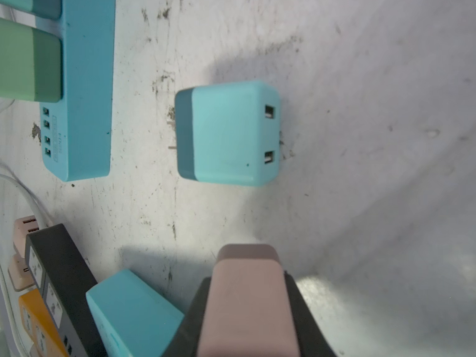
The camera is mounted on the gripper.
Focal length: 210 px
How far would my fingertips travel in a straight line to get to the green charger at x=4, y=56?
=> The fingertips are 0.174m from the green charger at x=4, y=56.
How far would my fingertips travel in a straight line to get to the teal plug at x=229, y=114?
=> The fingertips are 0.071m from the teal plug at x=229, y=114.
